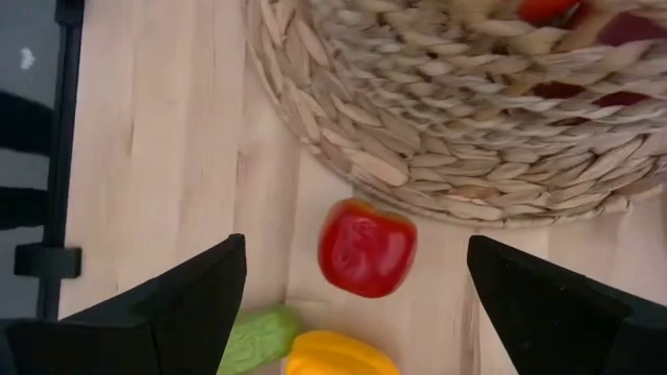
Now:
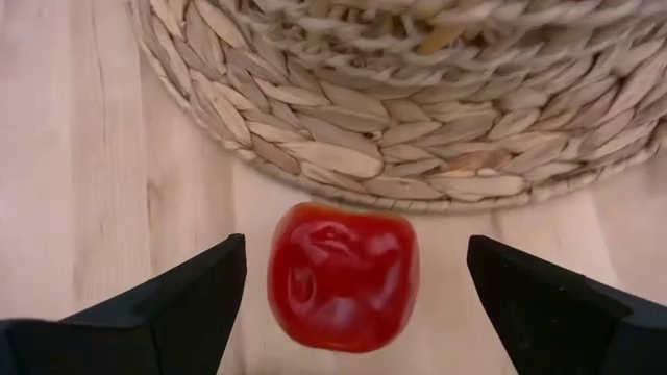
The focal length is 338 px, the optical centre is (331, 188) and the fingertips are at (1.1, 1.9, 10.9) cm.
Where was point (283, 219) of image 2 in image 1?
[335, 207]
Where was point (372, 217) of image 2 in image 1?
[392, 220]
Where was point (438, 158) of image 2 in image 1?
[448, 184]
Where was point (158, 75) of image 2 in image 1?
[259, 73]
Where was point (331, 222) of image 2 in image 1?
[367, 219]
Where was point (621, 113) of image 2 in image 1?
[585, 181]
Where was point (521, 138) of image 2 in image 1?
[510, 182]
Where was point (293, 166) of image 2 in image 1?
[346, 165]
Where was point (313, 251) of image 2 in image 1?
[352, 233]
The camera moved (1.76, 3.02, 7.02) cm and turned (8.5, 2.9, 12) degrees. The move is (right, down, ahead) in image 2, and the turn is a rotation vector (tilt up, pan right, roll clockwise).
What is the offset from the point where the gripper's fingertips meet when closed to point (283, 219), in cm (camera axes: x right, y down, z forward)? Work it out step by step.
In image 1: (335, 207)
Lens distortion: small
With the camera's turn undone = (335, 207) rotated by (-8.5, -2.9, -12) degrees = (327, 258)
Disparity in x = 327 - 283 = 44 px
Pixels from centre = 327 - 331 = -4 px
Depth = (focal length · move right - pixels from centre · move ahead) / disparity = (338 · 1.76 - (-4) · 7.02) / 44 = (594.88 - (-28.08)) / 44 = 622.96 / 44 = 14.2 cm
Right of the camera = (x - centre x) · depth / focal length = (283 - 331) · 14.2 / 338 = -2.0 cm
Down from the camera = (y - centre y) · depth / focal length = (219 - 188) · 14.2 / 338 = 1.3 cm
From the fingertips = (right, down, depth) - fingertips = (-2.0, 1.3, 14.2) - (1.1, 1.9, 10.9) = (-3.1, -0.6, 3.3) cm
Between the fingers? no
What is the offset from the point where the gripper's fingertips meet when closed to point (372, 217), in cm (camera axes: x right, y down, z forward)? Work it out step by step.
In image 1: (392, 220)
Lens distortion: small
With the camera's turn undone = (392, 220) rotated by (-8.5, -2.9, -12) degrees = (386, 259)
Disparity in y = 259 - 217 = 42 px
Pixels from centre = 259 - 188 = 71 px
Depth = (focal length · move down - pixels from centre · move ahead) / disparity = (338 · 3.02 - 71 · 7.02) / 42 = (1020.76 - 498.42) / 42 = 522.34 / 42 = 12.4 cm
Right of the camera = (x - centre x) · depth / focal length = (372 - 331) · 12.4 / 338 = 1.5 cm
Down from the camera = (y - centre y) · depth / focal length = (217 - 188) · 12.4 / 338 = 1.1 cm
From the fingertips = (right, down, depth) - fingertips = (1.5, 1.1, 12.4) - (1.1, 1.9, 10.9) = (0.4, -0.8, 1.5) cm
Between the fingers? no
